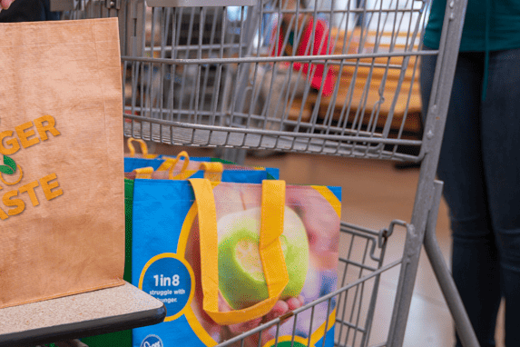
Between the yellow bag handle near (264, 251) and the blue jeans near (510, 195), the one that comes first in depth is the yellow bag handle.
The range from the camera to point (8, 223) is 1162 millimetres.
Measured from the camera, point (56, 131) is 1188 millimetres away.
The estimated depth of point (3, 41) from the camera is 1152 millimetres.
